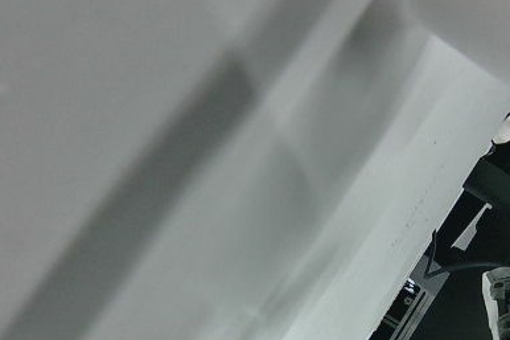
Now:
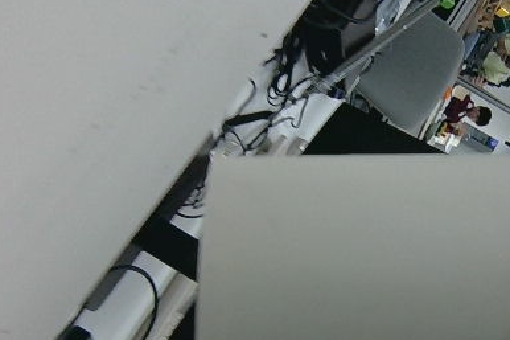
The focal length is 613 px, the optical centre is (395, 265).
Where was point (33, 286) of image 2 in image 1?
[448, 182]
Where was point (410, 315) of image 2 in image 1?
out of view
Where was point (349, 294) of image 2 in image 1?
out of view
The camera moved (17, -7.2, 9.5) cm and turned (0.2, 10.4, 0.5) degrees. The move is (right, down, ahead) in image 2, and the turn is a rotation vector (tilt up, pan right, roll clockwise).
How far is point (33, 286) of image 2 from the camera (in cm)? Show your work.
In image 1: (448, 182)
Lens distortion: small
Corrected for the turn = (448, 182) rotated by (-0.2, -10.4, -0.5) degrees = (336, 184)
Shift in x = 336 - 33 = 303 px
Pixels from centre = 336 - 395 = -59 px
Depth = (focal length × move right - pixels from centre × move ahead) / shift = (613 × 17 - (-59) × 9.5) / 303 = (10421 - (-560.5)) / 303 = 10981.5 / 303 = 36.2 cm
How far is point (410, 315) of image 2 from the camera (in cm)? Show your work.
In image 1: out of view, so can't triangulate
Estimated depth ≈ 10.7 cm
